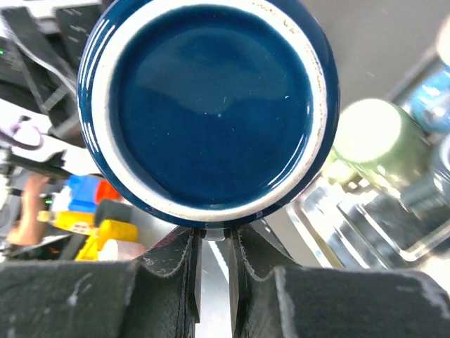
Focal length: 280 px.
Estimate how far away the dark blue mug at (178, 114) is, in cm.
8.9
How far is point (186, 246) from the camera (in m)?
0.087
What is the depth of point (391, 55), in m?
0.398
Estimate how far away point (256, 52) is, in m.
0.083
